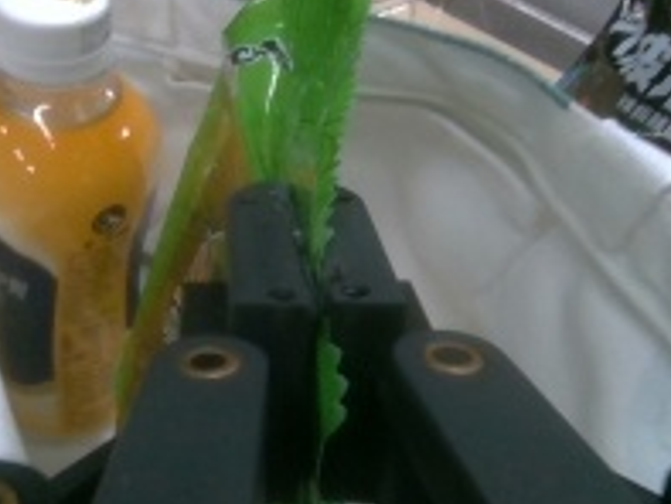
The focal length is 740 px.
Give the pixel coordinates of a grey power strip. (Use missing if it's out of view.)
missing
